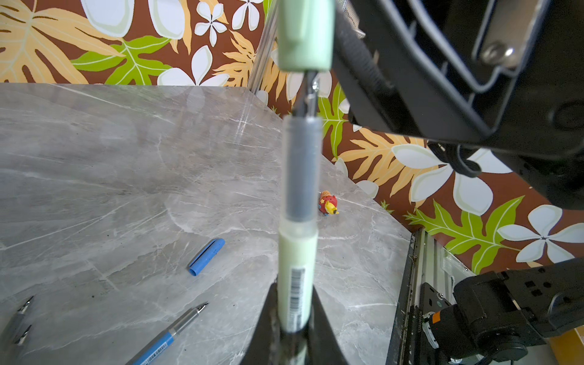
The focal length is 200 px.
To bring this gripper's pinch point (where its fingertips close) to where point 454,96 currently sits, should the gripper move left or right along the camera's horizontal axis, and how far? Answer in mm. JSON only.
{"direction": "right", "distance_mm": 48}

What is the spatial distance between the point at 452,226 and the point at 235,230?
23.10 inches

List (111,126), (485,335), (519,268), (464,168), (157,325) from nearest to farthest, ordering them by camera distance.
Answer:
(464,168)
(157,325)
(485,335)
(111,126)
(519,268)

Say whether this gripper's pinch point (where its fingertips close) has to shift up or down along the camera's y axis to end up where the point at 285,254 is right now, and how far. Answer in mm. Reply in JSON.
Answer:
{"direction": "up", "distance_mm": 31}

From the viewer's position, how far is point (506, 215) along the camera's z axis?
49.3cm

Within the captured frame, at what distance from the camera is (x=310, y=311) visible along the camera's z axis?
0.243ft

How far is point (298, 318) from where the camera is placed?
0.068 metres

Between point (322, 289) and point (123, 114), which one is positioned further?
point (123, 114)

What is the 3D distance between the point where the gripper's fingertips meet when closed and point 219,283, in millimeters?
217

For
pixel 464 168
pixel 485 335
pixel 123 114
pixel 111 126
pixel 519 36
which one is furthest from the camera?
pixel 123 114

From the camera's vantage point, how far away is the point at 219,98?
608 millimetres

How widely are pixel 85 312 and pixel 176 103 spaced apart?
429 millimetres

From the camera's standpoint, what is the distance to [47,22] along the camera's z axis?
0.334 meters

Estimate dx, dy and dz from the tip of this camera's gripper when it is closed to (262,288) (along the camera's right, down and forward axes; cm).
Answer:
(-3.9, 9.4, 20.1)

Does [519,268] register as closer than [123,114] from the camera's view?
No

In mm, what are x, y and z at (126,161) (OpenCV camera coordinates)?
(-269, -29, 335)

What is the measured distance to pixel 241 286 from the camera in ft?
0.932

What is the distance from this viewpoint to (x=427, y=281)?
461 mm

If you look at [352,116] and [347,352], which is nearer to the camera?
[352,116]

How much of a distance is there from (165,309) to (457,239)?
2.276 ft

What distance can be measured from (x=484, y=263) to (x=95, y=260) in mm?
816

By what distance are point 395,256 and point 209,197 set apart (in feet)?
1.400

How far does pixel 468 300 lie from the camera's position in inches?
11.82

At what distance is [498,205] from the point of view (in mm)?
496

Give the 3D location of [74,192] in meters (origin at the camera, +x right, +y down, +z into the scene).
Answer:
(-0.287, 0.015, 0.271)

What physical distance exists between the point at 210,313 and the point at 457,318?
0.364 meters

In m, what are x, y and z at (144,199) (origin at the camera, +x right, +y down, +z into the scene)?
(-0.218, 0.027, 0.306)
